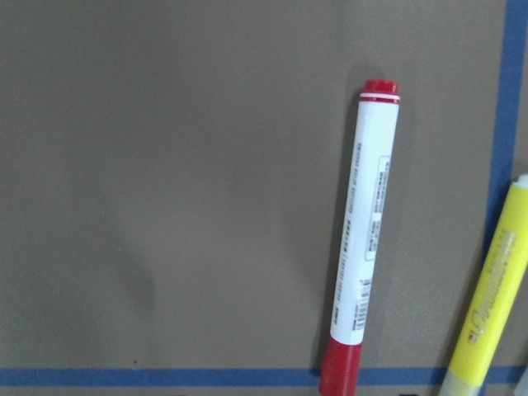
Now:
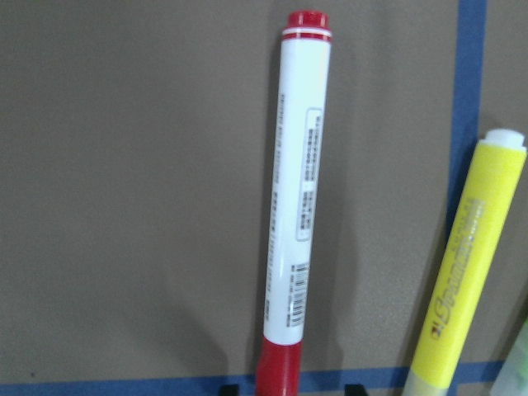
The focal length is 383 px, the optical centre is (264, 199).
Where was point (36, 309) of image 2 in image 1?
[142, 307]
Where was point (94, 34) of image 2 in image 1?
[210, 91]
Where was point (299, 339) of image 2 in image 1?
[361, 341]
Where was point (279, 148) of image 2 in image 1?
[354, 186]
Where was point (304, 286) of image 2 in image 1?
[367, 297]
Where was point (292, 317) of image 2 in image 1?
[357, 322]
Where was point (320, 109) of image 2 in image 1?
[388, 156]
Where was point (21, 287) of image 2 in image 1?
[131, 288]
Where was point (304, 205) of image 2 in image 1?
[372, 232]
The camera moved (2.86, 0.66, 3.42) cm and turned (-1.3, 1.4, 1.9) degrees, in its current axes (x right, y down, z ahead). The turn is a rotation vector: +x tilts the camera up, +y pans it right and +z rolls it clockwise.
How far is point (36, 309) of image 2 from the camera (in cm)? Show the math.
Match in image 1: (142, 307)
Lens distortion: small
Without the rotation = (142, 307) rotated by (1.3, -1.4, -1.9) degrees = (136, 303)
Disparity in x = 136 - 36 = 100 px
Pixels from centre = 136 - 264 = -128 px
Depth = (focal length * move right - pixels from centre * move ahead) / disparity = (383 * 2.86 - (-128) * 3.42) / 100 = (1095.38 - (-437.76)) / 100 = 1533.14 / 100 = 15.3 cm
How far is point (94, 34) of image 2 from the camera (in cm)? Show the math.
Match in image 1: (210, 91)
Lens distortion: small
Without the rotation = (210, 91) rotated by (1.3, -1.4, -1.9) degrees = (196, 83)
Disparity in x = 196 - 94 = 102 px
Pixels from centre = 196 - 264 = -68 px
Depth = (focal length * move right - pixels from centre * move ahead) / disparity = (383 * 2.86 - (-68) * 3.42) / 102 = (1095.38 - (-232.56)) / 102 = 1327.94 / 102 = 13.0 cm
